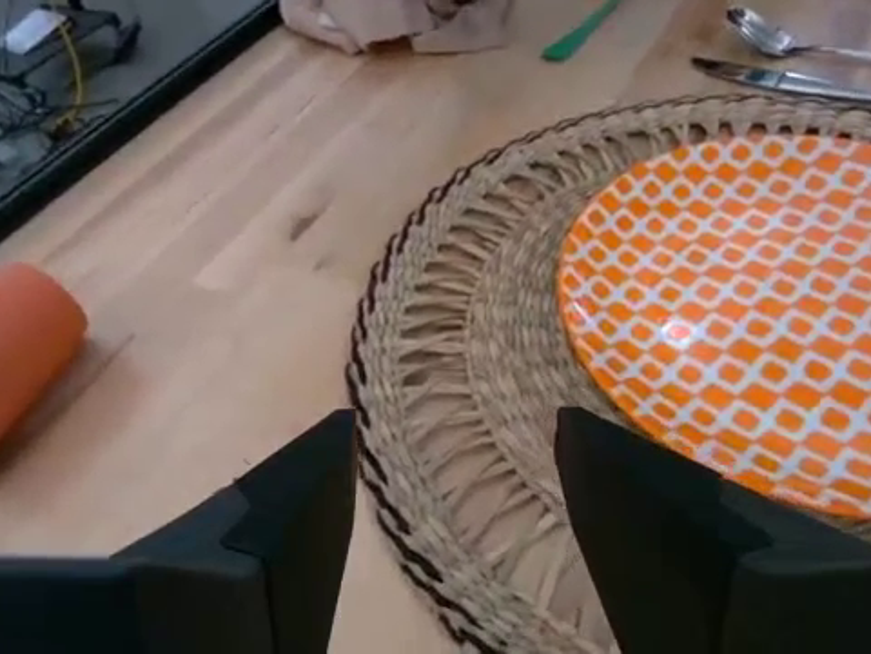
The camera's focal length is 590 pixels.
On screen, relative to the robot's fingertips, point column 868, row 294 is higher.
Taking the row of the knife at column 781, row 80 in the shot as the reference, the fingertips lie below it.
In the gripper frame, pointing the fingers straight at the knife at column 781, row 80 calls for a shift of 240 mm to the right and 81 mm up.
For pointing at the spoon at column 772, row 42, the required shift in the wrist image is up.
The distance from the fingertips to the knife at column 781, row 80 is 412 mm.
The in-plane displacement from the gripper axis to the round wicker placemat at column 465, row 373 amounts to 19 mm to the right and 61 mm down.
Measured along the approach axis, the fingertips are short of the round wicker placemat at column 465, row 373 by 168 mm.
